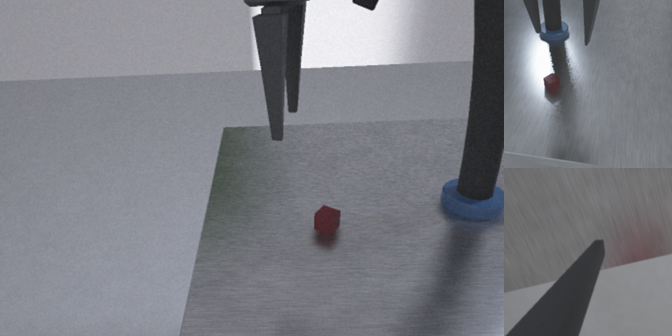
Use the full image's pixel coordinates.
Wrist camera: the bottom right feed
Question: The point at [602, 203] is how far from the point at [609, 213] (meters)? Return JSON.
Answer: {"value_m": 0.017}

Question: The point at [660, 189] is how far from the point at [623, 210] (meters)? Return JSON.
Answer: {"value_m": 0.058}

Question: does the point at [623, 210] sit further than 0.1m away from the lens
Return JSON.
Answer: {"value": true}

Question: Compute the depth of the point at [602, 203] in camera coordinates. (in meters) Return JSON.
Answer: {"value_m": 0.325}

Question: How far is the point at [609, 213] from where the picture was taken (meters)? Return JSON.
Answer: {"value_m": 0.330}

Question: distance camera the point at [660, 189]
(in meters) Return JSON.
Answer: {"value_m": 0.294}

